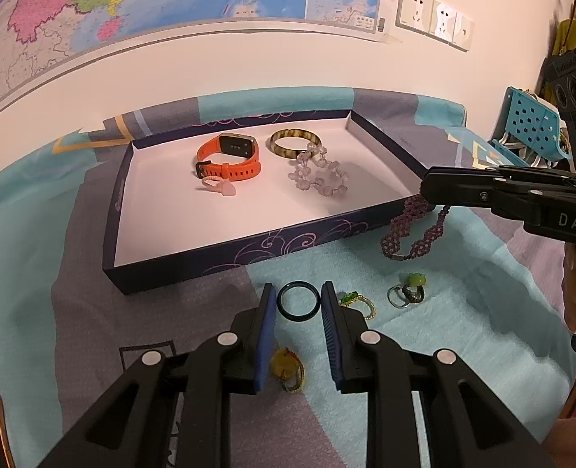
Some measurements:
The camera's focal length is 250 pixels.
the point at (359, 186) or the box at (229, 253) farther away: point at (359, 186)
the yellow charm at (285, 369) distance from viewpoint (centimetres): 13
est. distance the point at (359, 186) to the green stone at (416, 280) (centimetres): 12
the green stone at (416, 280) depth from viewpoint (centimetres): 17
